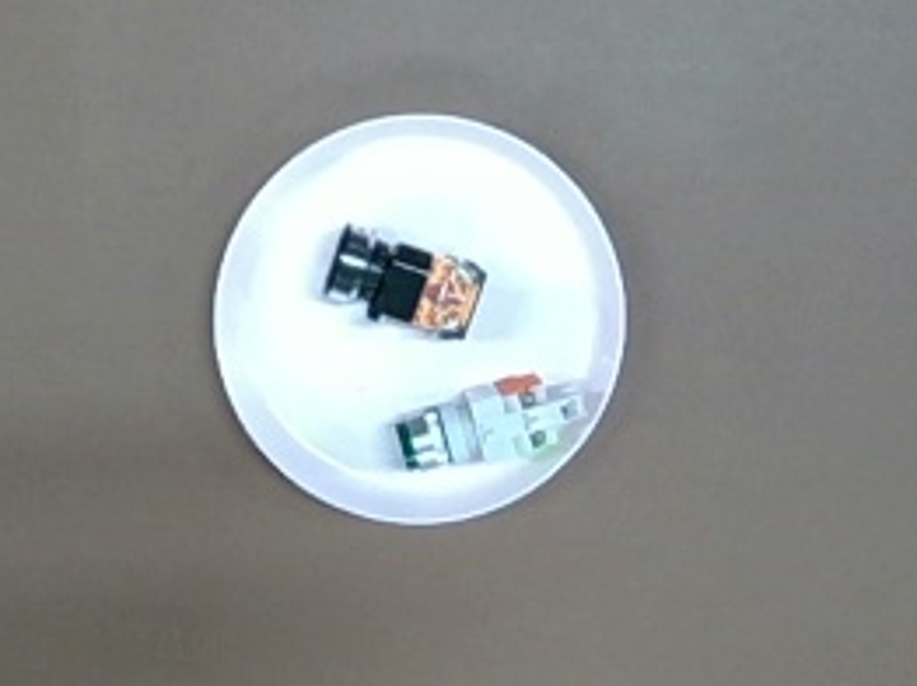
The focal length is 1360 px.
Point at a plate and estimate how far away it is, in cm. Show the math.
Position in the image: (316, 372)
Endpoints: (215, 320), (624, 320)
Size in pixels = 624 - 215 = 409 px
Real size ≈ 18.6 cm
Distance = focal length · real size / size in pixels = 1360 · 18.6 / 409 = 61.8 cm
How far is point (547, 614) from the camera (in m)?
0.639
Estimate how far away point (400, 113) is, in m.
0.618
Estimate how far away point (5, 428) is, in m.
0.636
